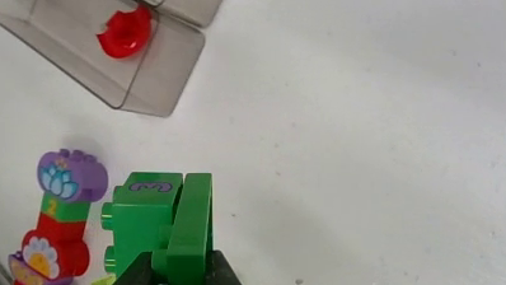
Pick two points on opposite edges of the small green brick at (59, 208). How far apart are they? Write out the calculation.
Actual size ≈ 4.1 cm
Endpoints: (42, 204), (87, 215)
Size in pixels = √((87 - 42)² + (215 - 204)²) = 46 px
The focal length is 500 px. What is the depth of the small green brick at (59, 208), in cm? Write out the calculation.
Depth = focal length · actual size / size in pixels = 500 · 4.1 / 46 = 44.6 cm
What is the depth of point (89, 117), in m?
0.473
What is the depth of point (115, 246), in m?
0.158
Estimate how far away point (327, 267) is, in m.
0.343
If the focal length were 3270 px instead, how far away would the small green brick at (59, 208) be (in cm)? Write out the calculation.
Depth = focal length · actual size / size in pixels = 3270 · 4.1 / 46 = 291.5 cm
